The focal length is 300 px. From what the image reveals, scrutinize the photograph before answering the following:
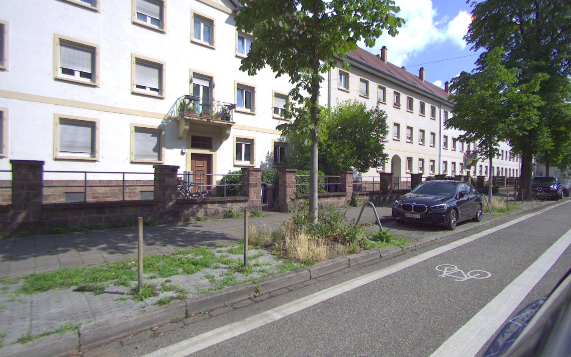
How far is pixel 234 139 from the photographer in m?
16.5

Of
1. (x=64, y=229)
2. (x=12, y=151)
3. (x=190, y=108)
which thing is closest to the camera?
(x=64, y=229)

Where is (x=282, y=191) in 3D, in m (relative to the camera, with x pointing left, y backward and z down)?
(-0.03, -11.24, 0.61)

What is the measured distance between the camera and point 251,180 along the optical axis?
9969 mm

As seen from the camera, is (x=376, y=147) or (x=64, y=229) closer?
(x=64, y=229)

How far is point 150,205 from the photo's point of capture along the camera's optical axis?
7884 millimetres

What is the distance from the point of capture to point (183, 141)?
1463cm

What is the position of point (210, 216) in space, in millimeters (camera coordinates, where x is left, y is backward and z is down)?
(2161, -8967, 1201)

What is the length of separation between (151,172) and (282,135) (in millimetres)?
4054

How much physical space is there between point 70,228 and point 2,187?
4.94ft

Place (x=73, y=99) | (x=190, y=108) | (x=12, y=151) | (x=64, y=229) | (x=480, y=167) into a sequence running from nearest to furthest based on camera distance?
(x=64, y=229) < (x=12, y=151) < (x=73, y=99) < (x=190, y=108) < (x=480, y=167)

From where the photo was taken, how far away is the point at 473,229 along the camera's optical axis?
9.06 m

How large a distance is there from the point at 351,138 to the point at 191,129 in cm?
929

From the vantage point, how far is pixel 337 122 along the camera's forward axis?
17.9m

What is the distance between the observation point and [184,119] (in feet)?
45.5

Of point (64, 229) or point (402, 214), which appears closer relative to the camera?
point (64, 229)

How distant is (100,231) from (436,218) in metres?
8.91

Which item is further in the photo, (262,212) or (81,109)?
(81,109)

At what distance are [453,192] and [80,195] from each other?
1425cm

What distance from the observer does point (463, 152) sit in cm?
3912

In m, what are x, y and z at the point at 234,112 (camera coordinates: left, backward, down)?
(2.64, -16.54, -3.36)

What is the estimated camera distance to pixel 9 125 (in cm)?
1055

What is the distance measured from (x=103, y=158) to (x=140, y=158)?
147 cm
